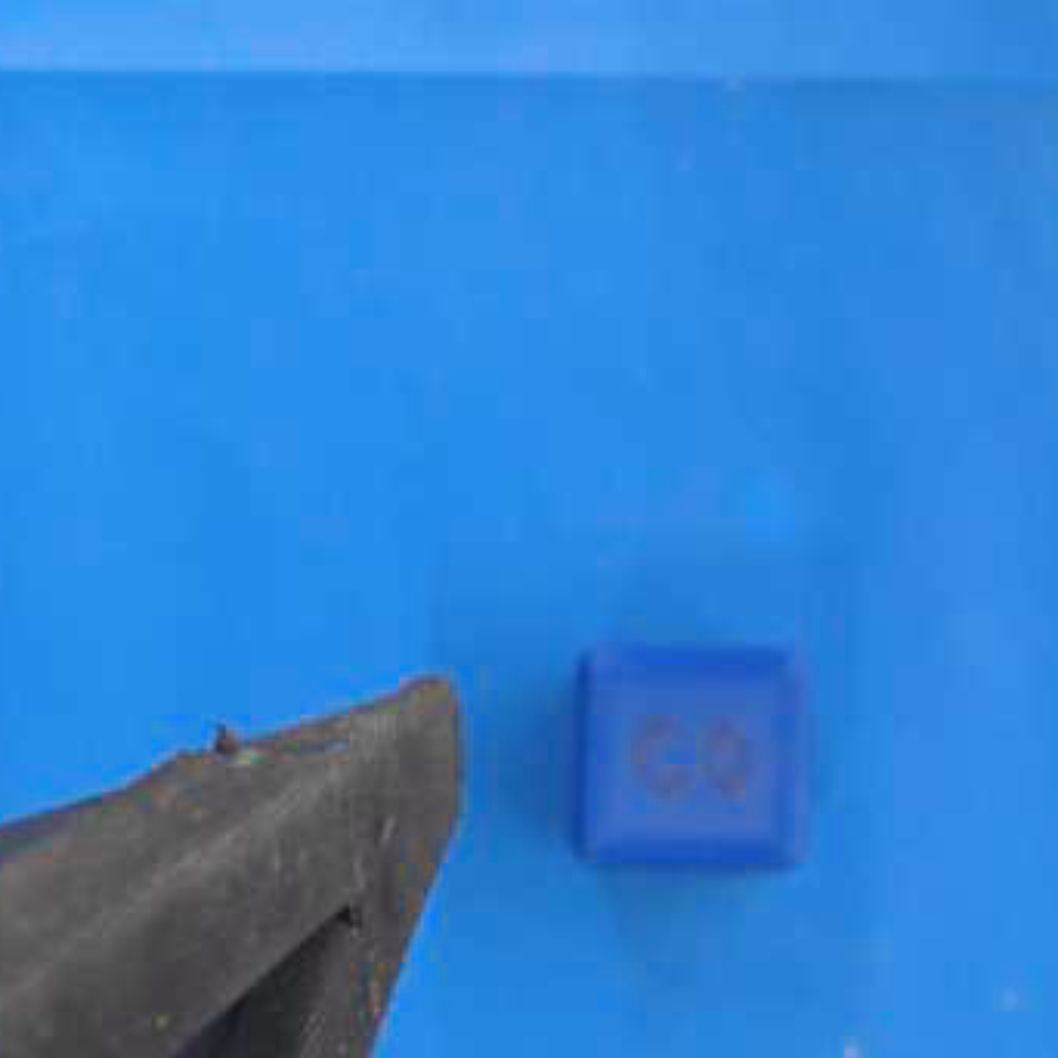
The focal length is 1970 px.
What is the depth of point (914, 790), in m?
0.378
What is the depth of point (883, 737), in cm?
37.8
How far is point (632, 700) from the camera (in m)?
0.334
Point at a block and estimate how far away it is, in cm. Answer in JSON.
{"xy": [691, 756], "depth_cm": 33.4}
